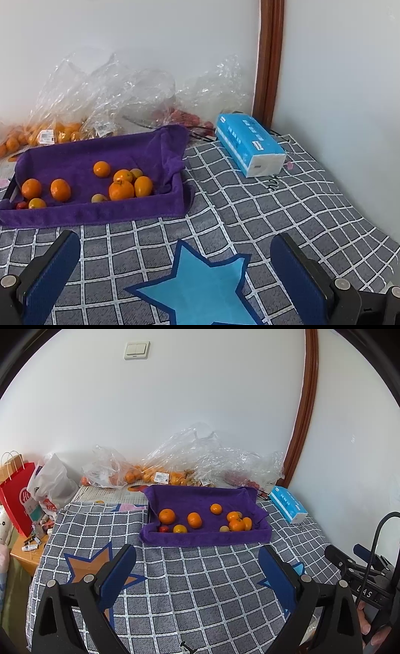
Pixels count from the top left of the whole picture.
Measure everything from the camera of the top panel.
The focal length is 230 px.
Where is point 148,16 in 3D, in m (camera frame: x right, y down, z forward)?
(-0.123, -0.382, 0.506)

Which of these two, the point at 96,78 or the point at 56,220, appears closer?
the point at 56,220

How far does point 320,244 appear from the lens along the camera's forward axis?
0.305 m

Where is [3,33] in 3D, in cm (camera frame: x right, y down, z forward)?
(-51.0, -35.6, 37.2)

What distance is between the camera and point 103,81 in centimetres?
51.6

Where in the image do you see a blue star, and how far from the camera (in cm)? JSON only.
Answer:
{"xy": [201, 291], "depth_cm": 25.2}

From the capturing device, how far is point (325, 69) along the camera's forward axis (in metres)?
0.469

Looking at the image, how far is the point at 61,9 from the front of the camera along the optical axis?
41.2cm

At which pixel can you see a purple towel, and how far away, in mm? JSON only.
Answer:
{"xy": [95, 210], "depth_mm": 317}

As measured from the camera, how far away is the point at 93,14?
0.453 m

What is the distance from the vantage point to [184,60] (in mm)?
604

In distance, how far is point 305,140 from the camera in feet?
1.948

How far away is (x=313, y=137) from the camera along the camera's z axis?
561 mm

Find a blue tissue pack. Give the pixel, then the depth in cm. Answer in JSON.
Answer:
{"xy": [250, 148], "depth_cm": 41.3}

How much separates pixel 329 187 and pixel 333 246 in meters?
0.185

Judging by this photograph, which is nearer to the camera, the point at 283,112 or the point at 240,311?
the point at 240,311

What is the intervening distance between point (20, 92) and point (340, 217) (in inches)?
32.58

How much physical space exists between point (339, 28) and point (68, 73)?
63.5 centimetres

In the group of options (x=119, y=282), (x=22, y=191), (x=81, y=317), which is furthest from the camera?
(x=22, y=191)

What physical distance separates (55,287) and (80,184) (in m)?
0.367
